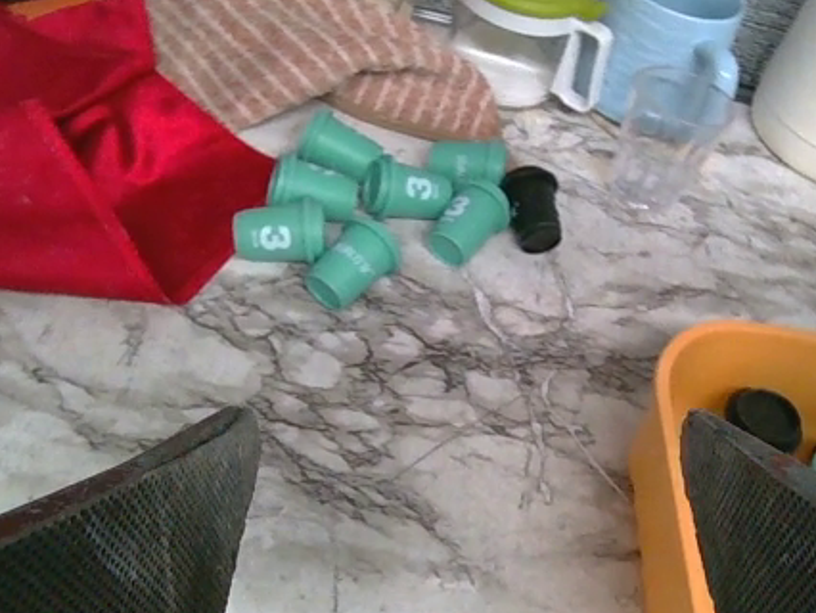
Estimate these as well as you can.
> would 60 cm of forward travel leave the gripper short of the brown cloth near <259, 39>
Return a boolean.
False
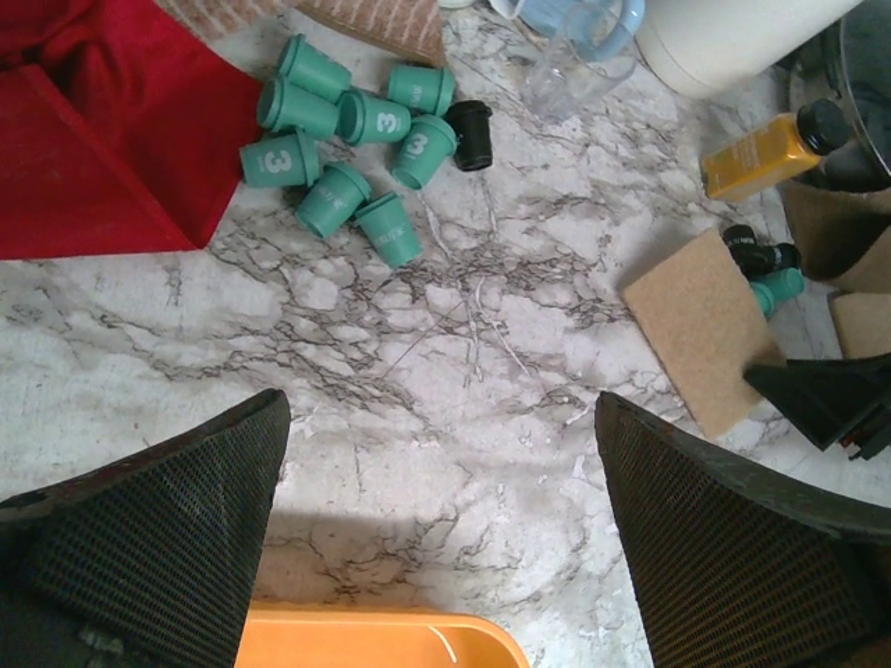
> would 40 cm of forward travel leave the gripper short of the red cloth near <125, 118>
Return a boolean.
False
